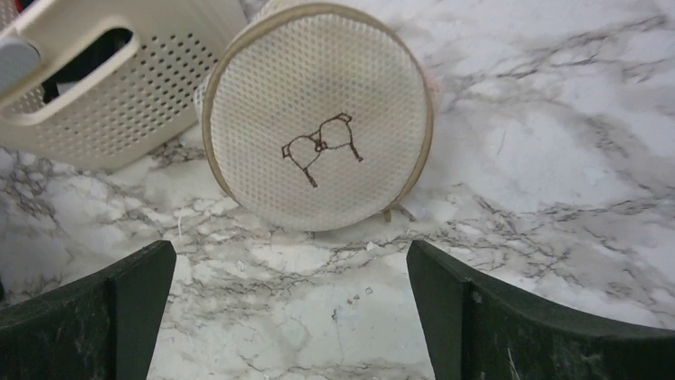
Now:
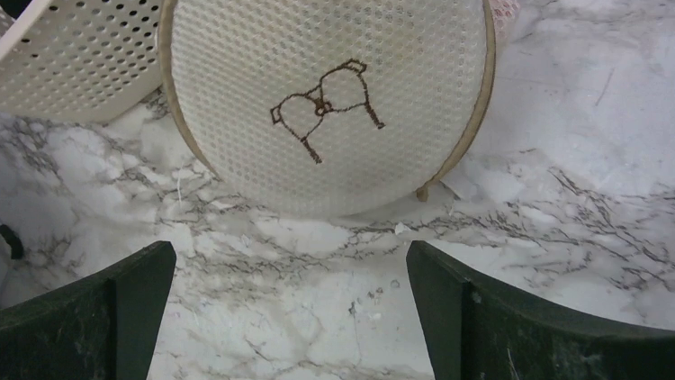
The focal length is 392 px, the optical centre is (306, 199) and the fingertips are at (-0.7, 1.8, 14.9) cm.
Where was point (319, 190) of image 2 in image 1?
[314, 208]
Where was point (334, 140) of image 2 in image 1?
[327, 170]
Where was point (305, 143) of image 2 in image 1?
[306, 172]
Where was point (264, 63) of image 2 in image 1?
[281, 114]
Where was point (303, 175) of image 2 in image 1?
[303, 196]
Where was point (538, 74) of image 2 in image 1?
[460, 134]
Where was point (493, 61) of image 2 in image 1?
[432, 119]
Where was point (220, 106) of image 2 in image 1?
[244, 144]
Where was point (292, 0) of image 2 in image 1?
[306, 73]
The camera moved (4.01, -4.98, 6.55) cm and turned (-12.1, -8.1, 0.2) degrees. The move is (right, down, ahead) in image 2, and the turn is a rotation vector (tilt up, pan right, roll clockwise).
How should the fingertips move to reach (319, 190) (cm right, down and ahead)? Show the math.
In image 1: (314, 208)
Lens distortion: small
With the camera's turn undone = (314, 208) rotated by (12.1, 8.1, -0.2) degrees = (371, 124)
Shift in y = 124 - 190 = -66 px
Pixels from centre = 124 - 199 = -75 px
Depth = (focal length * move down - pixels from centre * move ahead) / shift = (392 * (-4.98) - (-75) * 6.55) / (-66) = (-1952.16 - (-491.25)) / (-66) = -1460.91 / (-66) = 22.1 cm
Right of the camera = (x - centre x) * depth / focal length = (319 - 306) * 22.1 / 392 = 0.7 cm
Down from the camera = (y - centre y) * depth / focal length = (190 - 199) * 22.1 / 392 = -0.5 cm
From the fingertips = (right, down, depth) - fingertips = (0.7, -0.5, 22.1) - (-0.7, 1.8, 14.9) = (1.4, -2.3, 7.2) cm
Between the fingers? no
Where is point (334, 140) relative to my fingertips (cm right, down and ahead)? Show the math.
In image 1: (327, 170)
Lens distortion: small
With the camera's turn undone = (327, 170) rotated by (12.1, 8.1, -0.2) degrees = (385, 82)
Shift in y = 82 - 140 = -58 px
Pixels from centre = 82 - 199 = -117 px
Depth = (focal length * move down - pixels from centre * move ahead) / shift = (392 * (-4.98) - (-117) * 6.55) / (-58) = (-1952.16 - (-766.35)) / (-58) = -1185.81 / (-58) = 20.4 cm
Right of the camera = (x - centre x) * depth / focal length = (334 - 306) * 20.4 / 392 = 1.5 cm
Down from the camera = (y - centre y) * depth / focal length = (140 - 199) * 20.4 / 392 = -3.1 cm
From the fingertips = (right, down, depth) - fingertips = (1.5, -3.1, 20.4) - (-0.7, 1.8, 14.9) = (2.2, -4.9, 5.5) cm
Between the fingers? no
